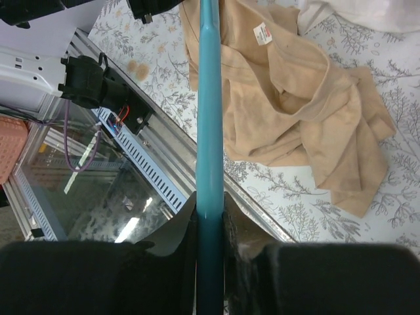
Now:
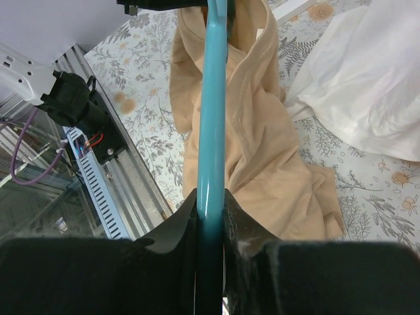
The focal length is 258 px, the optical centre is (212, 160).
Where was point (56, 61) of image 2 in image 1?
[66, 52]
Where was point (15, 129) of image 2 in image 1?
[58, 128]
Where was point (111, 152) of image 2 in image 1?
[140, 120]
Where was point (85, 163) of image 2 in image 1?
[122, 137]
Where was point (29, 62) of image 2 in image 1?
[37, 58]
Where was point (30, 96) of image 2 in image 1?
[50, 90]
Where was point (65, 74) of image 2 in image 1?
[73, 59]
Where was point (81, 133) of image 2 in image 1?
[110, 112]
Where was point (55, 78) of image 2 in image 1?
[64, 65]
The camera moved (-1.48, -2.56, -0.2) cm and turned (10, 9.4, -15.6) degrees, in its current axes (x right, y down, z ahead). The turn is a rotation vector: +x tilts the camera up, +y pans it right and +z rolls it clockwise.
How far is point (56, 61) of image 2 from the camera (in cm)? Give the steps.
Match in image 1: (66, 52)
Lens distortion: small
Without the rotation = (66, 52) rotated by (-10, -9.4, 15.6) degrees = (49, 52)
Disparity in y = 52 - 61 = -9 px, too small to triangulate
Depth: about 72.0 cm
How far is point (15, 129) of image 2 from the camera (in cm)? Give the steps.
Match in image 1: (58, 128)
Lens distortion: small
Without the rotation = (58, 128) rotated by (-10, -9.4, 15.6) degrees = (9, 121)
Disparity in y = 121 - 129 = -8 px, too small to triangulate
Depth: about 69.6 cm
